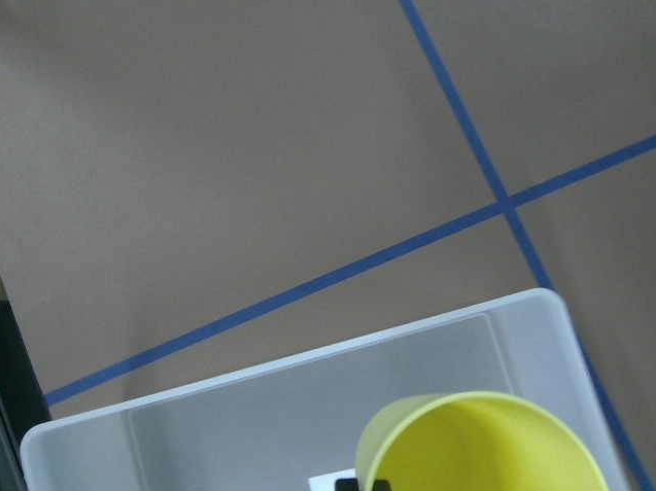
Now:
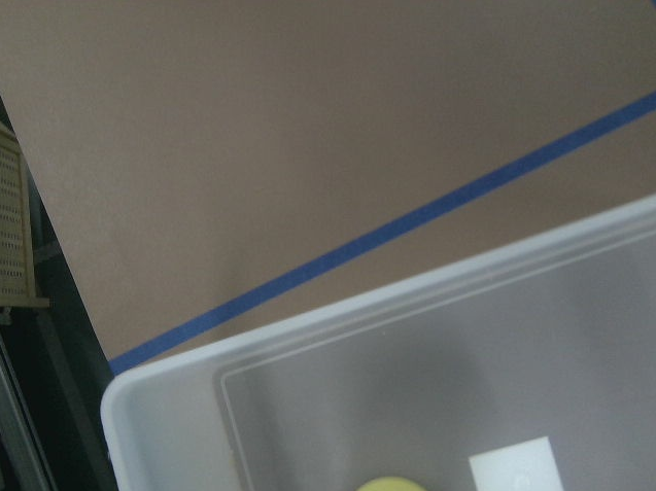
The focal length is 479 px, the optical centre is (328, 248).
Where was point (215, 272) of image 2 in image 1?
[130, 332]
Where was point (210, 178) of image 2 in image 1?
[130, 259]
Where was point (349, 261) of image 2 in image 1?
[230, 329]
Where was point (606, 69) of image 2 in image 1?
[431, 194]
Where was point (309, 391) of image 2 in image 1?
[193, 425]
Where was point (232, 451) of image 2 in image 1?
[134, 466]
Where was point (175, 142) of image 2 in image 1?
[105, 229]
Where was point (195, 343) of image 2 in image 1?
[111, 385]
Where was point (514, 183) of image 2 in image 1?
[356, 277]
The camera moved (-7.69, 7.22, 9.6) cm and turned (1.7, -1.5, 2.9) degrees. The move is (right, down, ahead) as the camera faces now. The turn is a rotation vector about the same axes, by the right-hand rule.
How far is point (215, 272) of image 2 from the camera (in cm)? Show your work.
In image 1: (130, 332)
Lens distortion: small
With the camera's turn undone = (130, 332) rotated by (-1.7, 1.5, -2.9) degrees = (148, 355)
Disparity in y = 355 - 272 = 83 px
Pixels from centre = 355 - 248 = 107 px
Depth = (focal length * move down - pixels from centre * move ahead) / disparity = (479 * 7.22 - 107 * 9.6) / 83 = (3458.38 - 1027.2) / 83 = 2431.18 / 83 = 29.3 cm
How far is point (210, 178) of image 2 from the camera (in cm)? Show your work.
In image 1: (130, 259)
Lens distortion: small
With the camera's turn undone = (130, 259) rotated by (-1.7, 1.5, -2.9) degrees = (145, 283)
Disparity in y = 283 - 178 = 105 px
Pixels from centre = 283 - 248 = 35 px
Depth = (focal length * move down - pixels from centre * move ahead) / disparity = (479 * 7.22 - 35 * 9.6) / 105 = (3458.38 - 336) / 105 = 3122.38 / 105 = 29.7 cm
